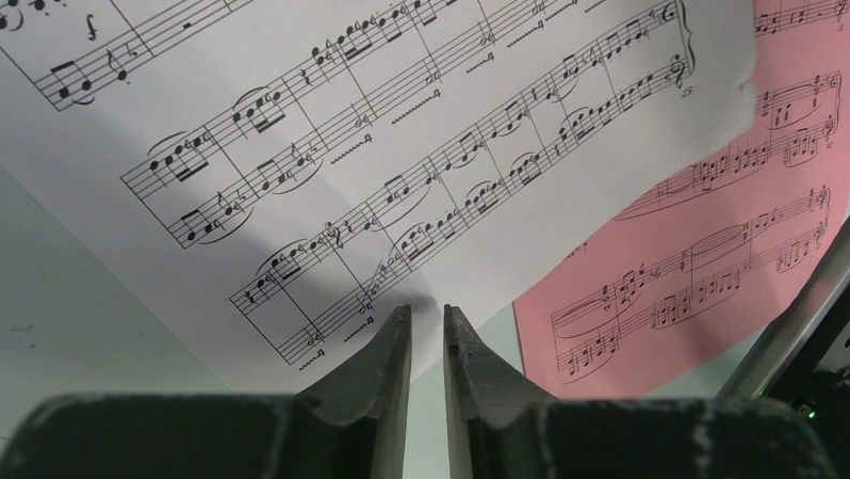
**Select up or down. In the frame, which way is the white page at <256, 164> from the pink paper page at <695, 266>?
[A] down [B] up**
B

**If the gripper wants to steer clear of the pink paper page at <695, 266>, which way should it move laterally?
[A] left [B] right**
A

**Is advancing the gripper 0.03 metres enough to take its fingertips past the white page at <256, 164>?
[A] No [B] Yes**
B

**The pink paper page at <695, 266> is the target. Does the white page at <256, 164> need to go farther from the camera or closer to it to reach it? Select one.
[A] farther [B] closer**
A

